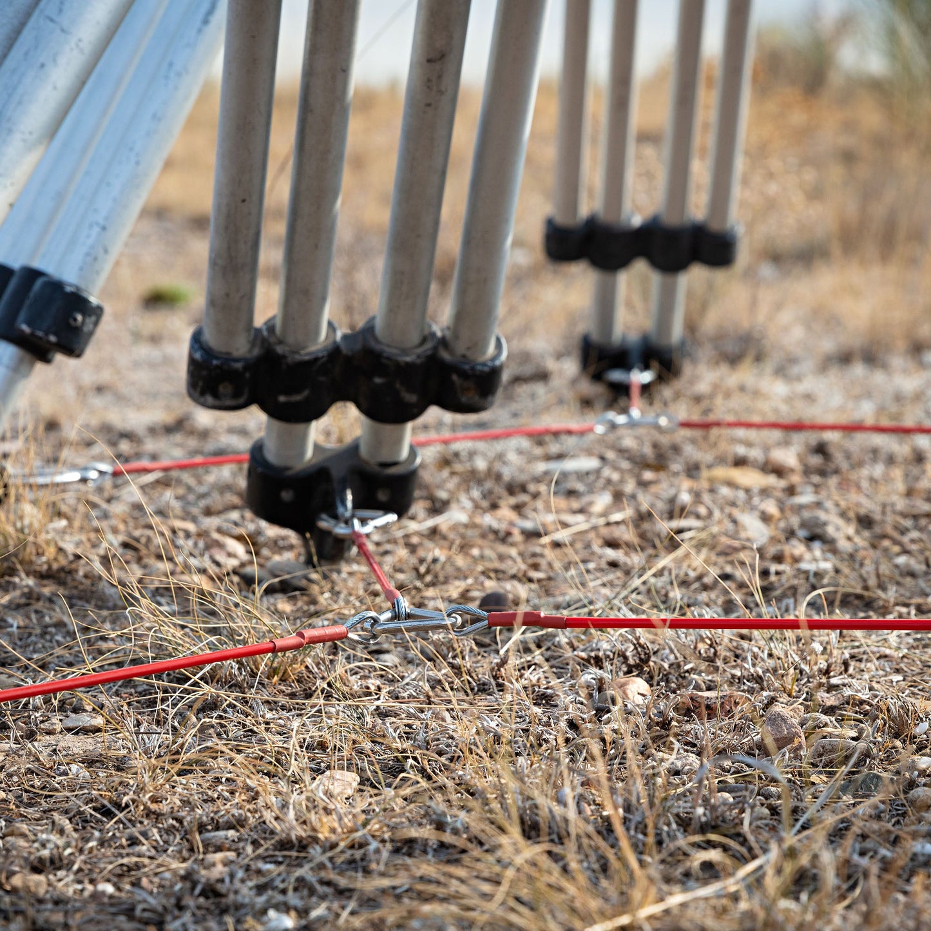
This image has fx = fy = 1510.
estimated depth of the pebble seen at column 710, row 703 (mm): 734
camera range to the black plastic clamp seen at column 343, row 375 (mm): 780
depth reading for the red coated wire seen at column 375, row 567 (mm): 774
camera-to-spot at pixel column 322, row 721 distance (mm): 718
